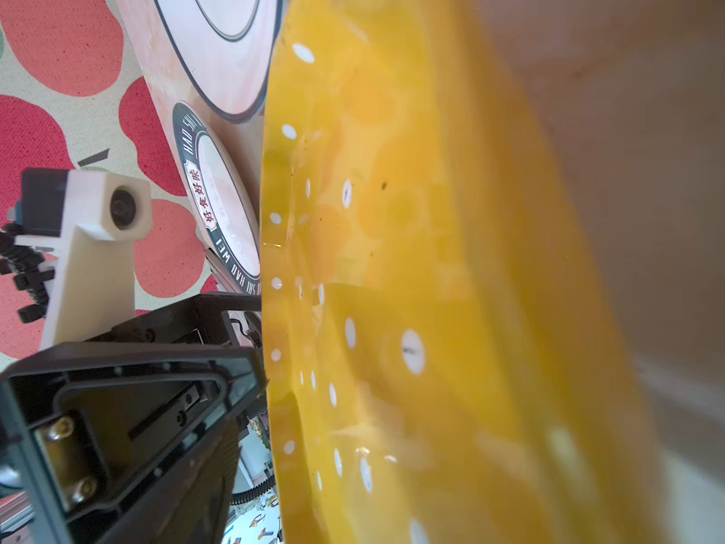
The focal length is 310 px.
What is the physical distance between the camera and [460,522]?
0.09 m

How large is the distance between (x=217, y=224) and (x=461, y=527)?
33.9 centimetres

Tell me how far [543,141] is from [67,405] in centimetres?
16.2

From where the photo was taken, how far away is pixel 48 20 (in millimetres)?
350

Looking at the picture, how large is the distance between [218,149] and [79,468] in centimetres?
18.3

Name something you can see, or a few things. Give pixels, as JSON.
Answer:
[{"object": "yellow plate", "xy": [417, 282]}]

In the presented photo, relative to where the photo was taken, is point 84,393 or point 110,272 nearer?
point 84,393

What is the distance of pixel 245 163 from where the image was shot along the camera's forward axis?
227 mm

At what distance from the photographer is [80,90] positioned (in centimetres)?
39.1

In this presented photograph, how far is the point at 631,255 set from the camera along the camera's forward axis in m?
0.07

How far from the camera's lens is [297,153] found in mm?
136

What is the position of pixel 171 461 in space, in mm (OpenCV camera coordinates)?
(-69, 64, 107)

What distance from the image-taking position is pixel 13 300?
425mm

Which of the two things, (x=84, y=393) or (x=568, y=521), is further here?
(x=84, y=393)

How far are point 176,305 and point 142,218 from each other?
0.176 feet

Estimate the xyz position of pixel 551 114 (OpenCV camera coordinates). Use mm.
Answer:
(42, -33, 71)

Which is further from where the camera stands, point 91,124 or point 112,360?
point 91,124

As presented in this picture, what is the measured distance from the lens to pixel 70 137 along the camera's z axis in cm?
40.0
